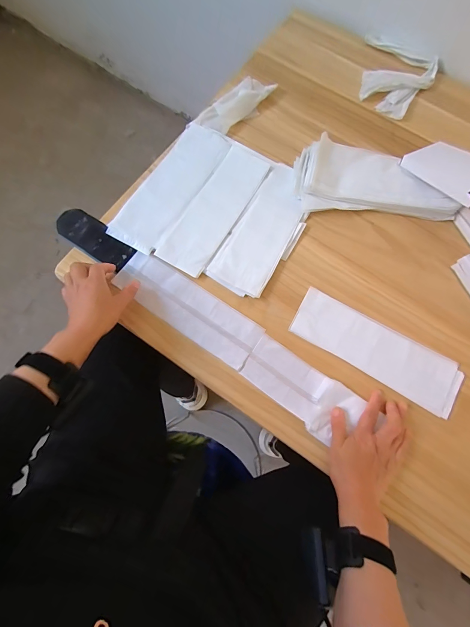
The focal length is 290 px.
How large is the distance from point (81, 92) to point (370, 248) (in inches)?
52.50

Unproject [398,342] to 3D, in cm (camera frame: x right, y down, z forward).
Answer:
(25.6, 4.6, 45.4)

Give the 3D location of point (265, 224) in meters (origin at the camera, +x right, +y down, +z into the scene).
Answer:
(0.053, -0.153, 0.496)

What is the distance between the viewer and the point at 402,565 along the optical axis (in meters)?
0.896

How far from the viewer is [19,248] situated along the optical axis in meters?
1.143

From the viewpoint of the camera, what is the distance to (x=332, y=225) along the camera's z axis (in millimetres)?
507

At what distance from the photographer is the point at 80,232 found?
0.499m

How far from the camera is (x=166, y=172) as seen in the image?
0.520 metres

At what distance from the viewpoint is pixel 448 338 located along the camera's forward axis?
475 millimetres

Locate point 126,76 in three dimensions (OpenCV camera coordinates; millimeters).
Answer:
(-491, -1078, 1313)

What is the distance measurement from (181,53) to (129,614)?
193.8 cm

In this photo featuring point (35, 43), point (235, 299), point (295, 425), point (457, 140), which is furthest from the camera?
point (35, 43)

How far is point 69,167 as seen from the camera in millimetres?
1149

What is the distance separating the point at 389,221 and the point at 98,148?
46.70 inches

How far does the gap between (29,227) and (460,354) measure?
54.66 inches

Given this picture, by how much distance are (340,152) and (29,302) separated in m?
1.068

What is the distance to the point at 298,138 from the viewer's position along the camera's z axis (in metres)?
0.561

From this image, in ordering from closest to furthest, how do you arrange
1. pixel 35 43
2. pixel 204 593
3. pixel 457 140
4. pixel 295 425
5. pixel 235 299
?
pixel 204 593
pixel 295 425
pixel 235 299
pixel 457 140
pixel 35 43

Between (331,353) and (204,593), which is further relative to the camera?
(331,353)

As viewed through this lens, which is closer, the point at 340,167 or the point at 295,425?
the point at 295,425

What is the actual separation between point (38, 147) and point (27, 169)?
0.107m

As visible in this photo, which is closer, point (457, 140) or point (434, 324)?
point (434, 324)

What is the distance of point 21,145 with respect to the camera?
1187 millimetres
